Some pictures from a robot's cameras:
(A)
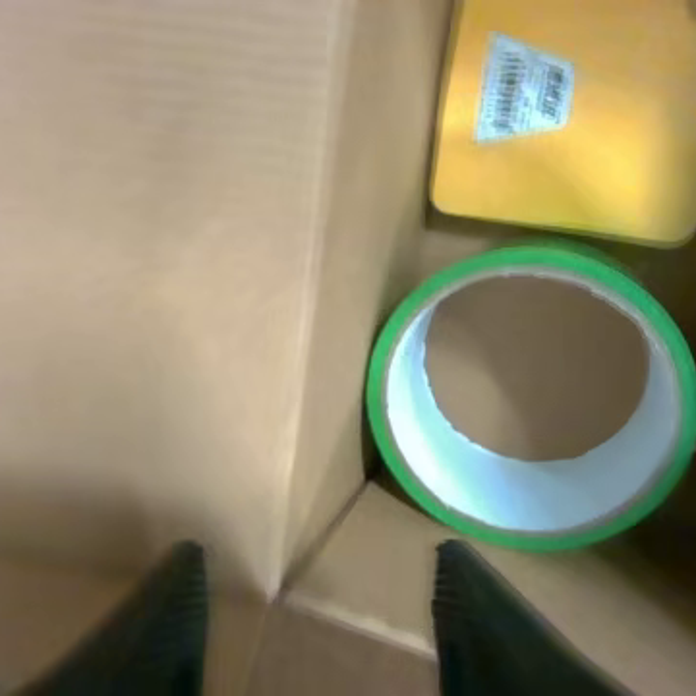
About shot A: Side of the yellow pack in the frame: right.
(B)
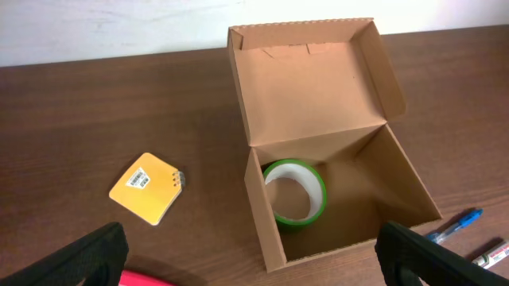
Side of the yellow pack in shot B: left.
